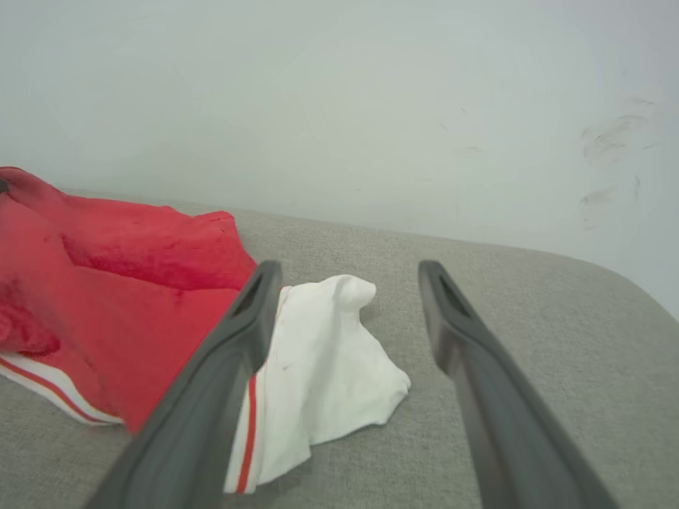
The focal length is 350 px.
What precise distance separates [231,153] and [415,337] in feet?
1.499

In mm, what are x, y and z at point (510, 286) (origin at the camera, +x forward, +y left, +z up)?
(329, -165, -31)

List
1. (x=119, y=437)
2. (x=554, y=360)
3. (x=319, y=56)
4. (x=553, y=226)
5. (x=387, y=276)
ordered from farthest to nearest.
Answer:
(x=553, y=226) → (x=319, y=56) → (x=387, y=276) → (x=554, y=360) → (x=119, y=437)

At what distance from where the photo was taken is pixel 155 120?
0.560 meters

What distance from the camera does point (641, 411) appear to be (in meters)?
0.222

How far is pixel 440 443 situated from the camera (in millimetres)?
191

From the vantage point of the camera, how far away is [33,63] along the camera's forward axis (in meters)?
0.537

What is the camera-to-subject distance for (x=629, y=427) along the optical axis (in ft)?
0.690

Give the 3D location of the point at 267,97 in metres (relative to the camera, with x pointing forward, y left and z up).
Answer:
(0.518, 0.109, 0.237)

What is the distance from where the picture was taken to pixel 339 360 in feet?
0.691

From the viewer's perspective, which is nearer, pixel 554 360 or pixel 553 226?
pixel 554 360

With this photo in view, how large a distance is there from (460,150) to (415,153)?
6.7 centimetres

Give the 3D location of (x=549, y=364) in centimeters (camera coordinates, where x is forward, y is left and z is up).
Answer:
(24.8, -15.4, -8.1)

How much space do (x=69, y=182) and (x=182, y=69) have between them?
339 mm

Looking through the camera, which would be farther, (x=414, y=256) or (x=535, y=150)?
(x=535, y=150)

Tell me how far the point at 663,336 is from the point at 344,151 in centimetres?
44.6

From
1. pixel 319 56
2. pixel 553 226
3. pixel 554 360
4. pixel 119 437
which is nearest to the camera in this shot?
pixel 119 437

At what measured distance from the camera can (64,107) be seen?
1.869ft

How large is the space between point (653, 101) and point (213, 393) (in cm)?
64.0

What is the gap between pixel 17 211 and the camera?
0.230 m

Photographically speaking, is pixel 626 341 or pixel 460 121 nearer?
pixel 626 341

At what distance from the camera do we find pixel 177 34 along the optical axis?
1.600ft

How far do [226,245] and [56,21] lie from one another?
53.5 cm
